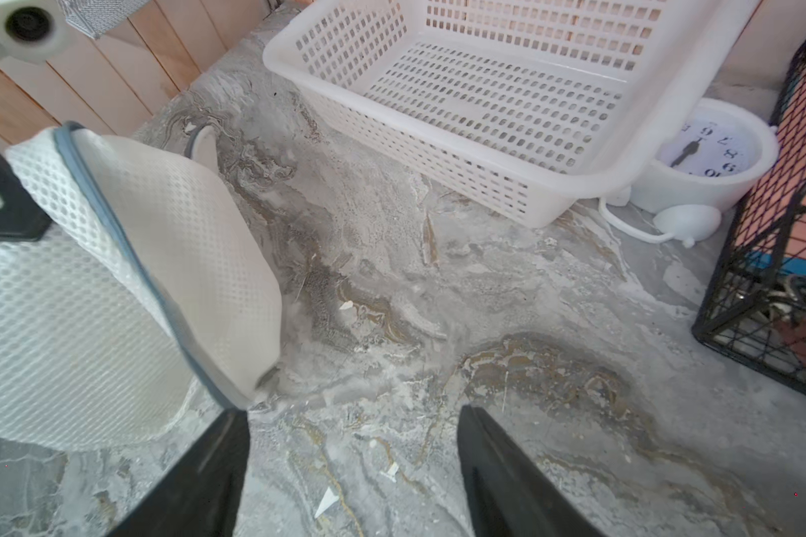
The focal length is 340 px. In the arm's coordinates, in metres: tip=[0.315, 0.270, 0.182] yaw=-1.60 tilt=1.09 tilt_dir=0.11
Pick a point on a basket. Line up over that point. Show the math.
Basket: at (514, 63)
Going straight down, the gripper lands at: (419, 462)
Offset right in the picture ≈ 0.149 m
Offset up in the picture ≈ 0.373 m
Picture right, in the arm's axes = (cos(yaw), sin(yaw)) = (cos(-1.60), sin(-1.60)) = (-0.029, -1.000)
Picture up, in the arm's axes = (-sin(yaw), cos(yaw)) = (1.000, -0.029)
Move = offset right × picture right + offset up × picture up = 0.149 × (-0.029, -1.000) + 0.373 × (1.000, -0.029) = (0.369, -0.160) m
Target = tip + move = (0.315, 0.270) + (0.369, -0.160) = (0.684, 0.110) m
Length of the move = √(0.369² + (-0.160)²) = 0.402 m
Lined up to begin with (within 0.02 m)? 0.402 ≥ 0.02, so no
